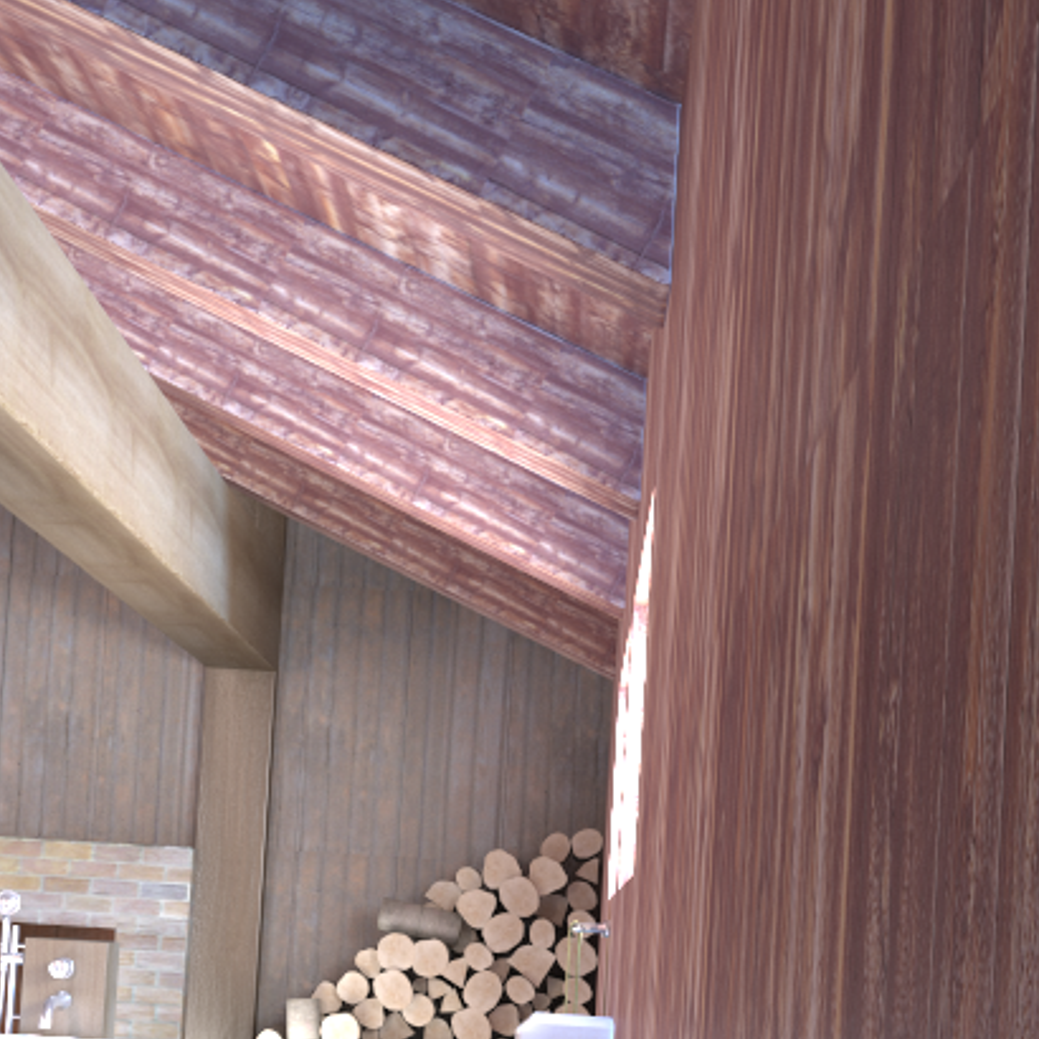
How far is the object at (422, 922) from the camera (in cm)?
799.5
